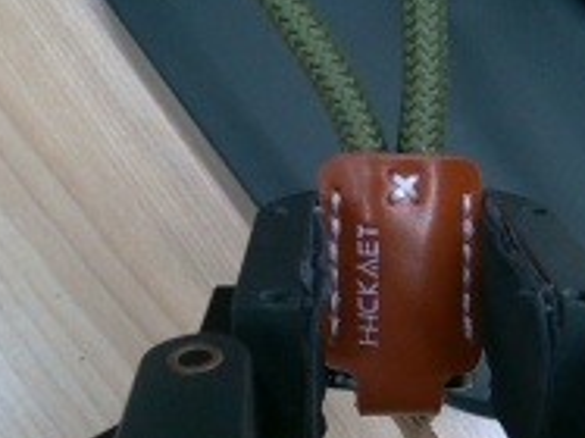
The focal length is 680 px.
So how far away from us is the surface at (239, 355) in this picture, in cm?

7.2 centimetres

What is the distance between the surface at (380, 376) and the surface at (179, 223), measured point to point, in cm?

16.2 centimetres

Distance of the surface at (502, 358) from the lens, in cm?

8.9 centimetres

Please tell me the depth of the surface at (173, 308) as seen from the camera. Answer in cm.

24.7 centimetres

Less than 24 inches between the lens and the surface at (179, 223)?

Yes

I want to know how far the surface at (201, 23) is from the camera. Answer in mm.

260 millimetres

